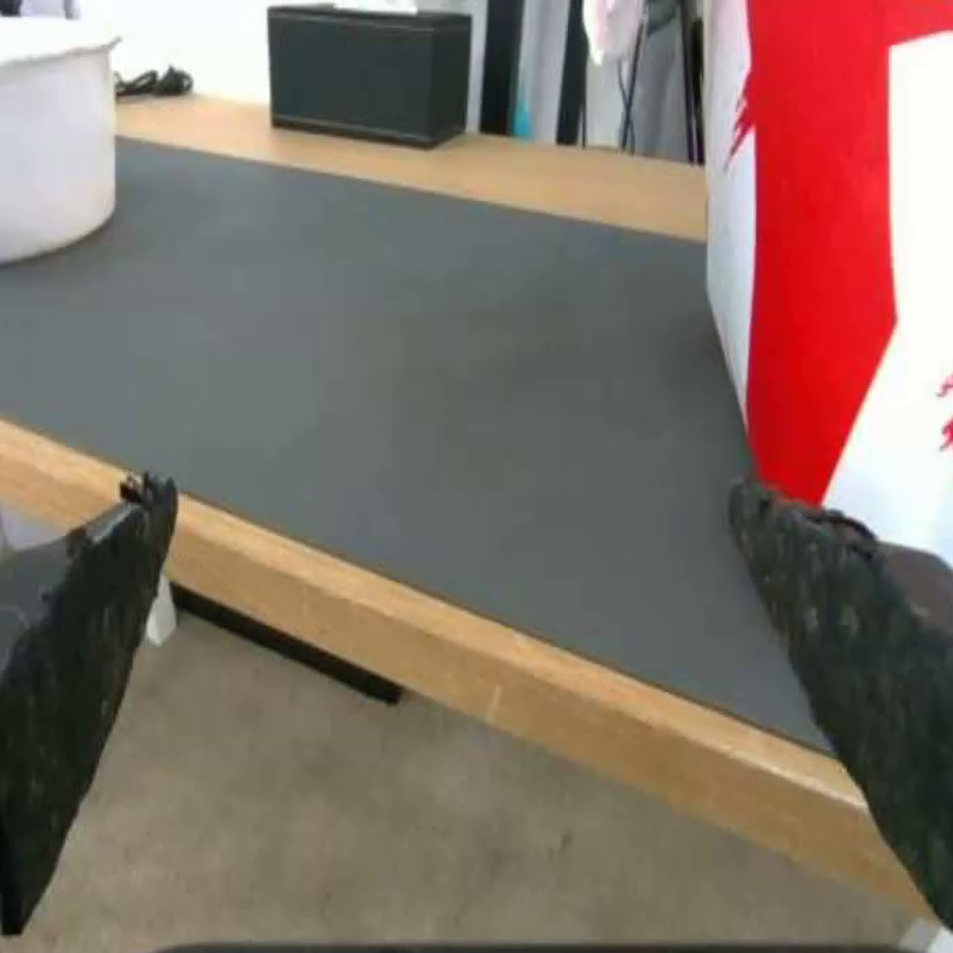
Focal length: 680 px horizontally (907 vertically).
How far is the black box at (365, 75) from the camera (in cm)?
78.0
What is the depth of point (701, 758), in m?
0.232
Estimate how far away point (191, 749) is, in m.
1.222
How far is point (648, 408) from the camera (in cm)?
35.4
